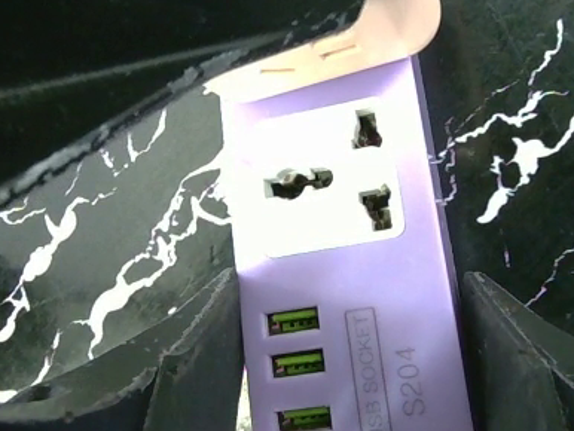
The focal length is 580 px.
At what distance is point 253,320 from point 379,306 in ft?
0.097

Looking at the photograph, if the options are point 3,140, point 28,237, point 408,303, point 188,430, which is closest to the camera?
point 3,140

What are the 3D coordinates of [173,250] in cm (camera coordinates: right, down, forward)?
(-3.5, 1.1, 19.0)

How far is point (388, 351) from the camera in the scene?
12.4cm

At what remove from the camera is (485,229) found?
0.491 feet

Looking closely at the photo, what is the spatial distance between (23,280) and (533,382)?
0.183 m

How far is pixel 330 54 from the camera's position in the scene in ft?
0.415

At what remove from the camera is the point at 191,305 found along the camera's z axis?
122 millimetres

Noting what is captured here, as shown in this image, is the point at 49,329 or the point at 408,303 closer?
the point at 408,303

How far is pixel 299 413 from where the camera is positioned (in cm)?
12.9

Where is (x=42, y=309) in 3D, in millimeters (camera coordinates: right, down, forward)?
(-82, 32, 208)

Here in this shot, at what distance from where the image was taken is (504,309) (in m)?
0.110

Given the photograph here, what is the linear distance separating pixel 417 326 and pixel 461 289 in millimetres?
30

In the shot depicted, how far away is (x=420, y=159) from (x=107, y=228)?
4.59 inches

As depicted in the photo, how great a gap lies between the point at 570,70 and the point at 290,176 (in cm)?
8.0

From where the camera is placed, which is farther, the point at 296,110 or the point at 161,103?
the point at 296,110

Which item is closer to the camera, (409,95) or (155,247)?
(409,95)

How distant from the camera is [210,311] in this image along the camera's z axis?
0.386ft

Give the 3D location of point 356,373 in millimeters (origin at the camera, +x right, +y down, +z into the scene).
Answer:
(15, 34, 126)

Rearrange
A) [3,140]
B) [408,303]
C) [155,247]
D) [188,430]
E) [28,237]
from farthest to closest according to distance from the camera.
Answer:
1. [28,237]
2. [155,247]
3. [408,303]
4. [188,430]
5. [3,140]

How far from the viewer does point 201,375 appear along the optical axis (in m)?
0.103

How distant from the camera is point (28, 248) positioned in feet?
0.705

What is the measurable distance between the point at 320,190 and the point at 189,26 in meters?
0.067
